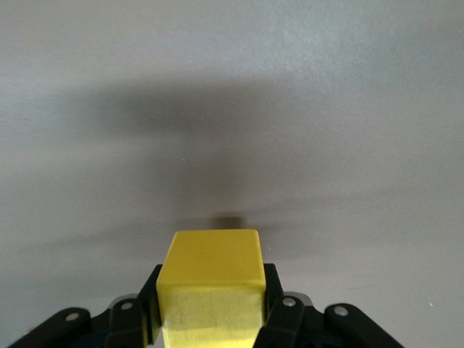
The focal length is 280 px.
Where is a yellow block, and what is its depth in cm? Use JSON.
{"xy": [212, 280], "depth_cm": 12.3}
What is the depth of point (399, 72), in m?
0.156
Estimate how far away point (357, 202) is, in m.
0.181
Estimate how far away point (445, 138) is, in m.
0.167
